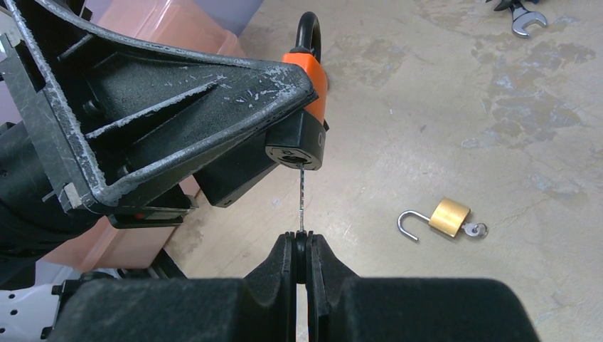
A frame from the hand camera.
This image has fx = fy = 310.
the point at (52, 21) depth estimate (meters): 0.122
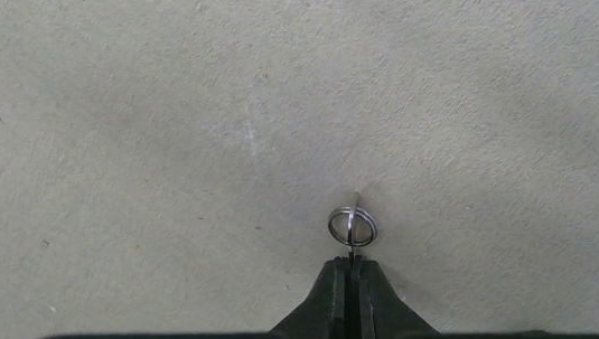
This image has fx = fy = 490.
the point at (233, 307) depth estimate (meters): 0.171
